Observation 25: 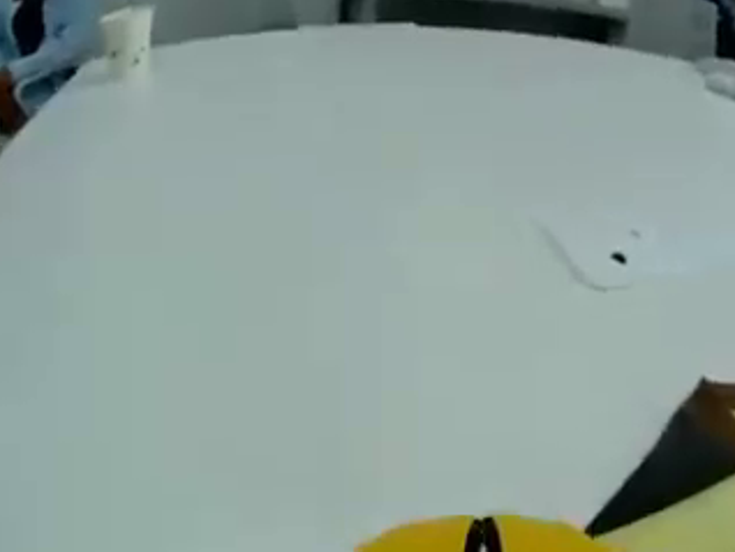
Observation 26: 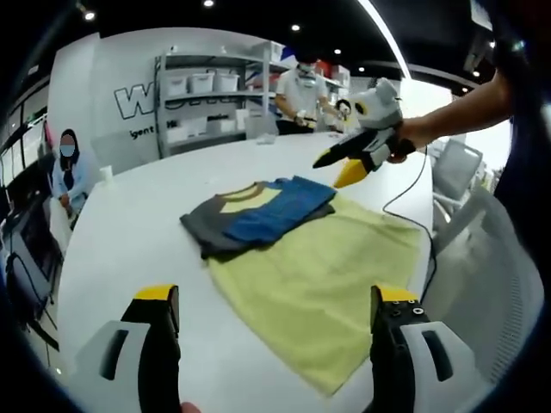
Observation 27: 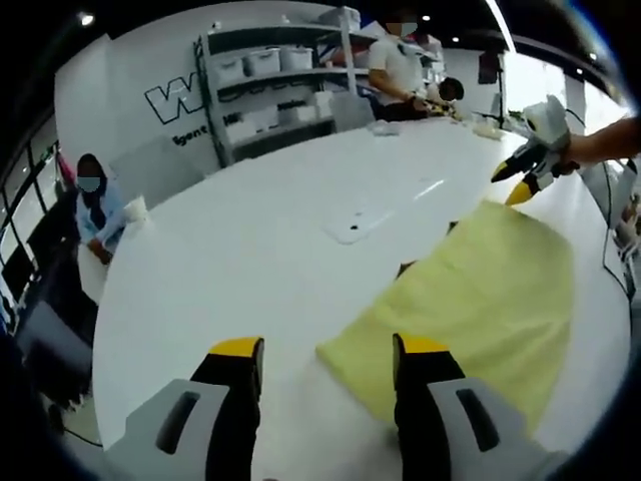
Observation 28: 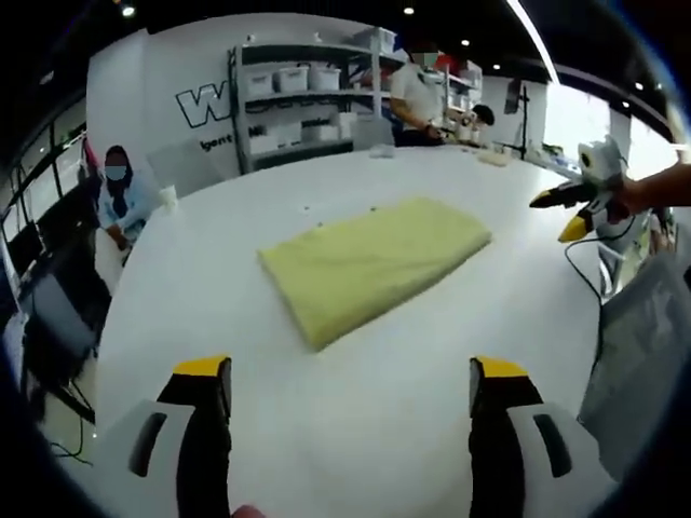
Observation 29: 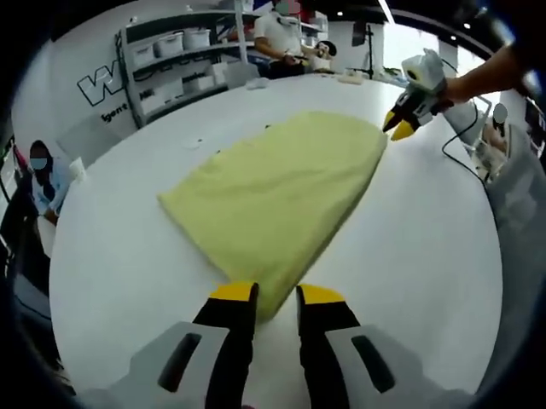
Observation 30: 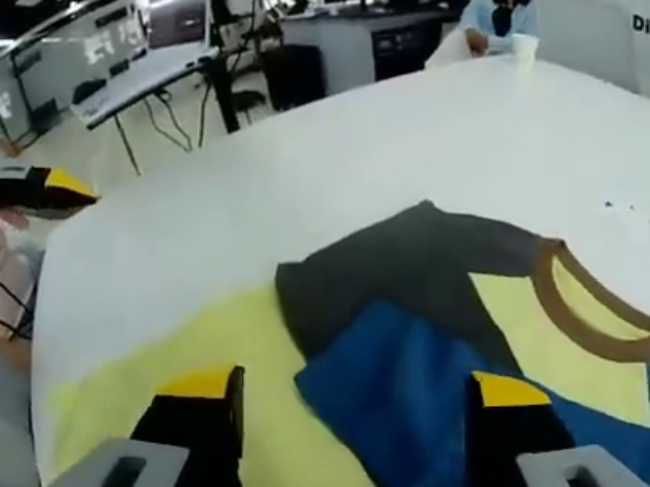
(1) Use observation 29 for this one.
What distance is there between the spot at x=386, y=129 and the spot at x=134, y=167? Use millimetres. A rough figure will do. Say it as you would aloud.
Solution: five hundred thirty-eight millimetres
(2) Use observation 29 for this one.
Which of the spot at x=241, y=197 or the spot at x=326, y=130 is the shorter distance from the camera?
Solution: the spot at x=241, y=197
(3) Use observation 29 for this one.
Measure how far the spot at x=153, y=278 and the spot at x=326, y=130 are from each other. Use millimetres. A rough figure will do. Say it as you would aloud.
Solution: three hundred thirty-one millimetres
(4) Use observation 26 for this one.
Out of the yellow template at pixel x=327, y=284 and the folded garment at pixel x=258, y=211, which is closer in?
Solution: the yellow template
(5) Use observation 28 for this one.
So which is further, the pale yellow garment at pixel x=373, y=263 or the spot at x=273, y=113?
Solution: the spot at x=273, y=113
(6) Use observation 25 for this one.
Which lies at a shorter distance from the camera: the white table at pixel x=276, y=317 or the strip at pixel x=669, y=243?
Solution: the white table
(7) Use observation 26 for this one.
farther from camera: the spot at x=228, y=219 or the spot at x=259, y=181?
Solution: the spot at x=259, y=181
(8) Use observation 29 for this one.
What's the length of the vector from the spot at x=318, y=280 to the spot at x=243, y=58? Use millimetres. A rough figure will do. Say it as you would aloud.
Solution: two thousand six hundred forty-seven millimetres
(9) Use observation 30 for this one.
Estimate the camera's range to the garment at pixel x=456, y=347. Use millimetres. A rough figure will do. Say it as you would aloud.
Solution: one hundred ninety millimetres
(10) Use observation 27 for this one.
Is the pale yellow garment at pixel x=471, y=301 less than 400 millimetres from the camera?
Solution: yes
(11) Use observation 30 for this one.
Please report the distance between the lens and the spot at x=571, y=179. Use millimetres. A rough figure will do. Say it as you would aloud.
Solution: two hundred ninety-six millimetres
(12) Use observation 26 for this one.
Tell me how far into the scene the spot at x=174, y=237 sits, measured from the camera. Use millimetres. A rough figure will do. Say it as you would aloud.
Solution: three hundred millimetres
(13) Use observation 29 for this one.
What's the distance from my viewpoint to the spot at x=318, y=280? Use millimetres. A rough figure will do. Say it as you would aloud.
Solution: one hundred thirty-one millimetres
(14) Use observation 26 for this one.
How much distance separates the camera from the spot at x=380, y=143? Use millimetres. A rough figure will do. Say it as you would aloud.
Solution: two hundred seventeen millimetres
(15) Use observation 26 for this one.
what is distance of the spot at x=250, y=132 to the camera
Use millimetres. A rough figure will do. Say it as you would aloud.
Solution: two thousand two hundred twenty-six millimetres
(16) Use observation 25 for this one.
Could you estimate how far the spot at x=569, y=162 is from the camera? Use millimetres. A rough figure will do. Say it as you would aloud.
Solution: three hundred fifty-six millimetres
